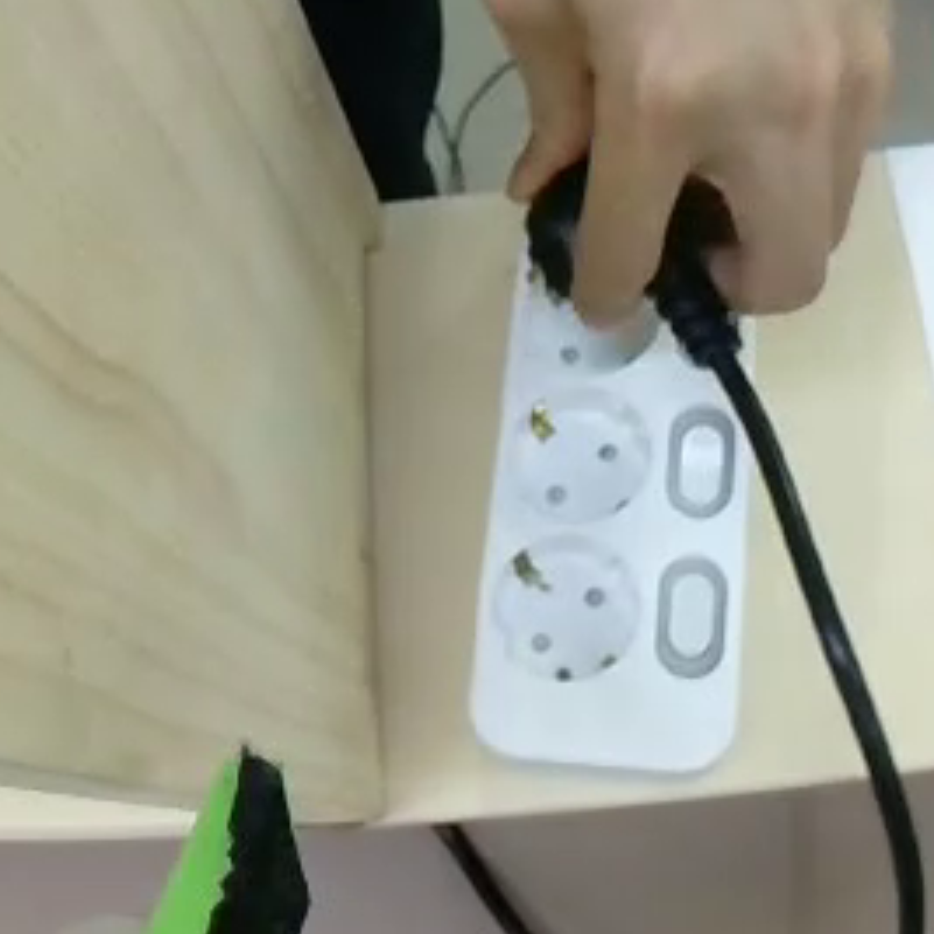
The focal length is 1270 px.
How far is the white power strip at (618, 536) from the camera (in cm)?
34.8
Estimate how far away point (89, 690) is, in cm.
16.6
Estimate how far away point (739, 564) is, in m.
0.329
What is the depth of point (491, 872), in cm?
39.0
